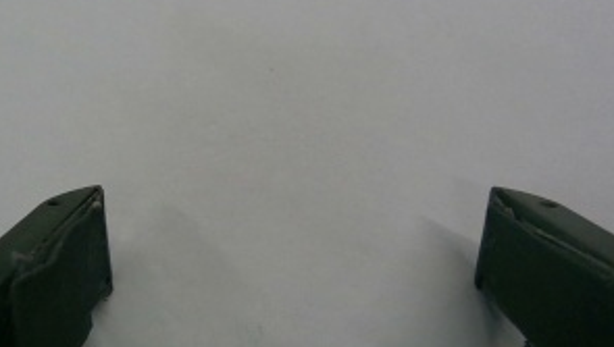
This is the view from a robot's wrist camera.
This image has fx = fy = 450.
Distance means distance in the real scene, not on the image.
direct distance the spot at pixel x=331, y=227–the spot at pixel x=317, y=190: 11 mm
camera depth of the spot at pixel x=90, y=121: 119 mm
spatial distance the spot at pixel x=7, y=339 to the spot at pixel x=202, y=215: 58 mm
